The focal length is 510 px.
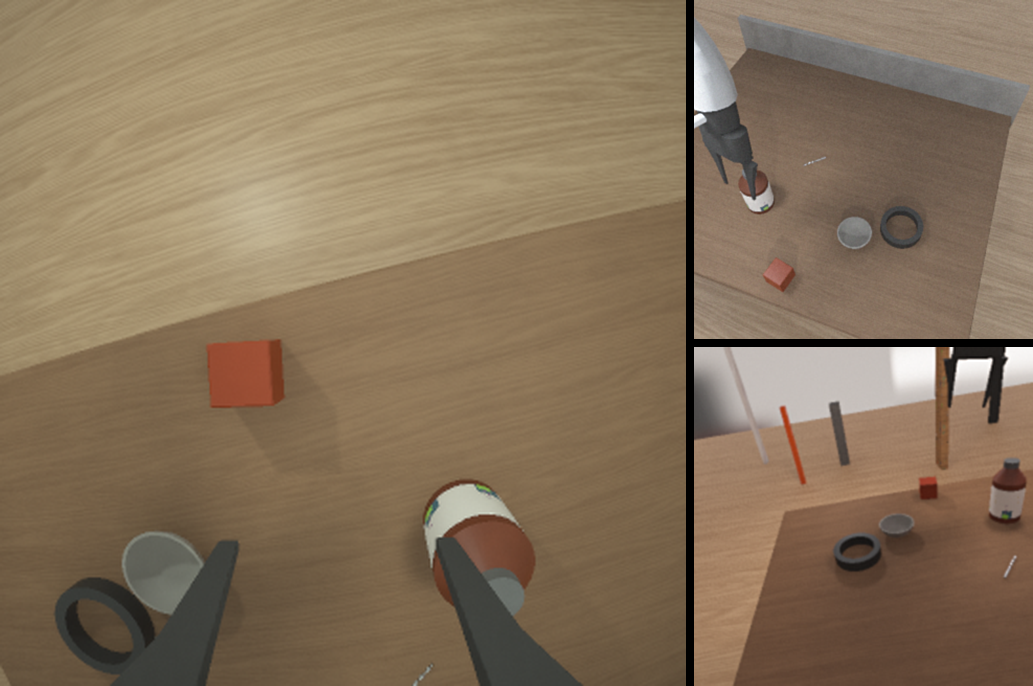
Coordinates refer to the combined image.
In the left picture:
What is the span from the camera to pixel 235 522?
40.6cm

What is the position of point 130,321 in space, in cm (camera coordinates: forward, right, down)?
(105.3, -46.3, -4.8)

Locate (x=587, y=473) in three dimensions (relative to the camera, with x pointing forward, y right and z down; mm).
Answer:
(385, 204, 108)

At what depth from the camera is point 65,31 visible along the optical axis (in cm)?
105.5

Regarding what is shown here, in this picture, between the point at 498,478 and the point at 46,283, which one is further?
the point at 46,283

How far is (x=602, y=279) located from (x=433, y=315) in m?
0.147

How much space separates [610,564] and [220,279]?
88.1cm

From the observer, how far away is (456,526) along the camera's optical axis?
30.7 cm

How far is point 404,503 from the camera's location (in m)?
0.396

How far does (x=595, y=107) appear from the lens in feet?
3.185

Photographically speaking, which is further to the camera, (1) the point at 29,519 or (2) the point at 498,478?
(1) the point at 29,519

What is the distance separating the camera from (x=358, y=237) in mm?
1015

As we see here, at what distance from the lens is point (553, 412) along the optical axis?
0.386 m

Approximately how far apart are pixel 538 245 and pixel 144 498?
394 mm

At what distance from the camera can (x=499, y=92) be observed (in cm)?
98.6

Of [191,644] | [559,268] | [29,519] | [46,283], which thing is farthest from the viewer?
[46,283]

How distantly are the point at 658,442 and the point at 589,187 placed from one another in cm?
77.2
